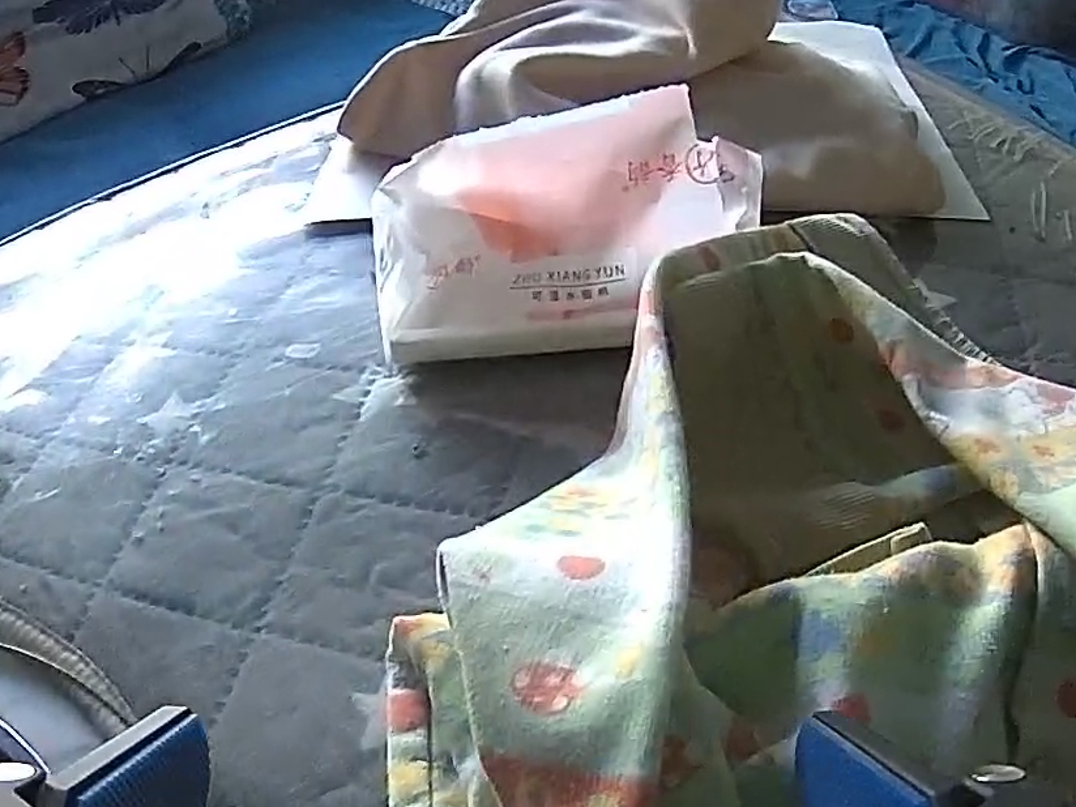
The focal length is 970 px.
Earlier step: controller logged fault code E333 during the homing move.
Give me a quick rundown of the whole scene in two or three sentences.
A table with a grey quilted cover under a clear shiny layer holds a pink and white tissue pack, with a beige cloth item on a white sheet behind it. A green patterned fabric item with red spots is bunched up at the right, in front of the pack. Blue gripper tips show at the bottom edge, and strong light glares off the left side of the table.
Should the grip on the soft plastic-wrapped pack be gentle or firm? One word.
Gentle
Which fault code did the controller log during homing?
The controller logged fault code E333.
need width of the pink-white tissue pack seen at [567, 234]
About 7.6 cm
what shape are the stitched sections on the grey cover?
Diamond-like quilted squares
